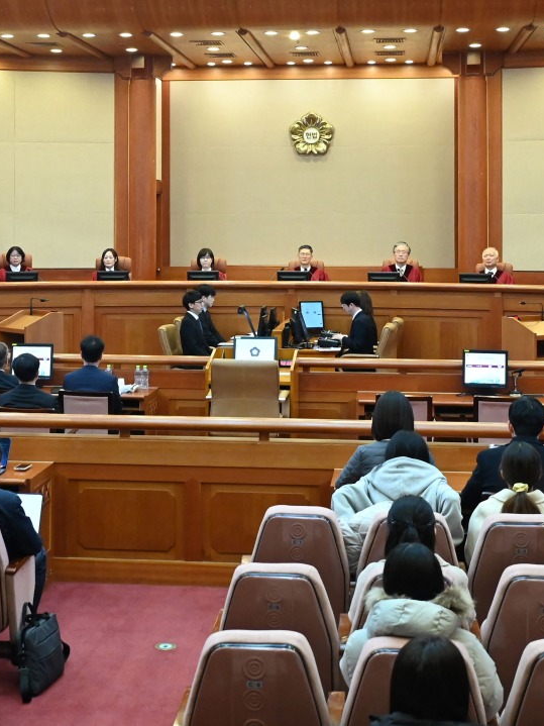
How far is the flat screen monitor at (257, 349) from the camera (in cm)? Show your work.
Opposite edges: (233, 347), (277, 349)
Actual size ~ 33.9 cm
Apparent size = sqrt((277 - 233)**2 + (349 - 347)**2) = 44 px
Focal length ~ 1170 px
Depth = focal length * actual size / apparent size = 1170 * 33.9 / 44 = 901.4 cm
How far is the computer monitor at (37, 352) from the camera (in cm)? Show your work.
Opposite edges: (11, 361), (52, 361)
Actual size ~ 30.1 cm
Apparent size = 52 - 11 = 41 px
Depth = focal length * actual size / apparent size = 1170 * 30.1 / 41 = 859.0 cm
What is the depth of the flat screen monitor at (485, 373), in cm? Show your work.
Opposite edges: (462, 369), (508, 369)
Actual size ~ 32.1 cm
Apparent size = 508 - 462 = 46 px
Depth = focal length * actual size / apparent size = 1170 * 32.1 / 46 = 816.5 cm
